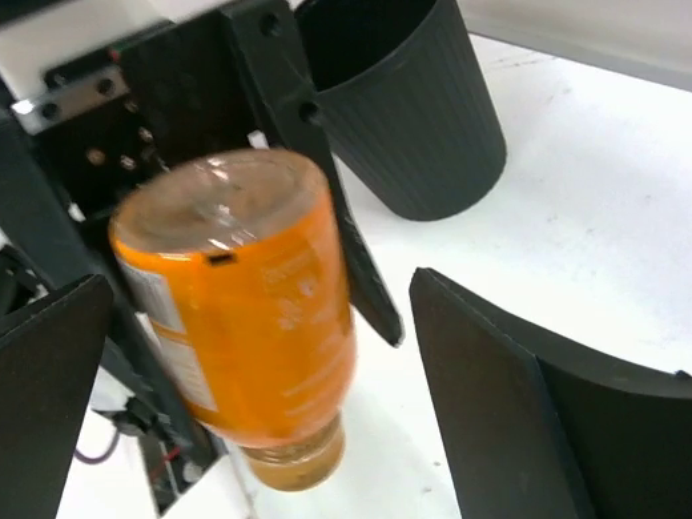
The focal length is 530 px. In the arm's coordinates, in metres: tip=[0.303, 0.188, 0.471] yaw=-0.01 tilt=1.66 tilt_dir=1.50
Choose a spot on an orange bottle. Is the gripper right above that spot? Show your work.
Orange bottle: pixel (242, 317)
Spot straight below the gripper: (259, 282)
Gap right in the image ≈ -0.008 m
Gap up in the image ≈ -0.006 m
Image right, in the arm's axes = (cos(yaw), sin(yaw)) = (cos(-0.01), sin(-0.01)) = (1.000, -0.010)
Image up, in the arm's axes = (-sin(yaw), cos(yaw)) = (0.010, 1.000)
Move = gap right × image right + gap up × image up = -0.008 × (1.000, -0.010) + (-0.006) × (0.010, 1.000) = (-0.008, -0.006) m
Goal = tip + move = (0.303, 0.188) + (-0.008, -0.006) = (0.295, 0.182) m
Length of the move = √((-0.008)² + (-0.006)²) = 0.010 m
Lined up (within 0.02 m)? 0.010 < 0.02, so yes
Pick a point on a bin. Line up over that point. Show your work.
Bin: pixel (415, 111)
Spot straight below the gripper: (259, 282)
Gap right in the image ≈ 0.024 m
Gap up in the image ≈ 0.371 m
Image right, in the arm's axes = (cos(yaw), sin(yaw)) = (cos(-0.01), sin(-0.01)) = (1.000, -0.010)
Image up, in the arm's axes = (-sin(yaw), cos(yaw)) = (0.010, 1.000)
Move = gap right × image right + gap up × image up = 0.024 × (1.000, -0.010) + 0.371 × (0.010, 1.000) = (0.028, 0.371) m
Goal = tip + move = (0.303, 0.188) + (0.028, 0.371) = (0.331, 0.559) m
Length of the move = √(0.028² + 0.371²) = 0.372 m
Lined up to begin with (within 0.02 m)? 0.372 ≥ 0.02, so no
